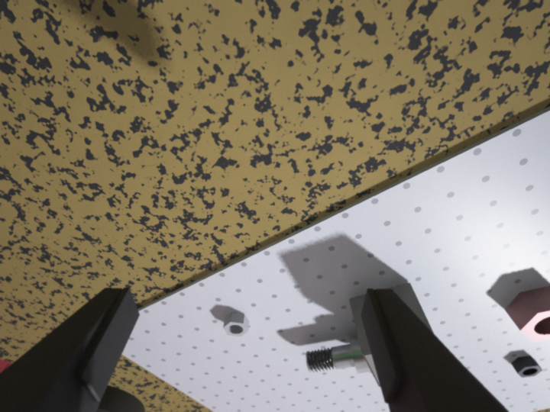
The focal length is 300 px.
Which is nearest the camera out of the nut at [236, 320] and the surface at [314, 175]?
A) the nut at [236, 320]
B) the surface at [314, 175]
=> B
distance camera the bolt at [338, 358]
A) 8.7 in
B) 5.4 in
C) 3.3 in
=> A
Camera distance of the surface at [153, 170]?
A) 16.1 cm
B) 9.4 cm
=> A
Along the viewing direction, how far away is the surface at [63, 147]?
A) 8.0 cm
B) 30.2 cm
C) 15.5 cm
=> C
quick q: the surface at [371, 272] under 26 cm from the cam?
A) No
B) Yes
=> B
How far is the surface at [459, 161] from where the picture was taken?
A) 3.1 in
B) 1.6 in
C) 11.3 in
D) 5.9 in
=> D
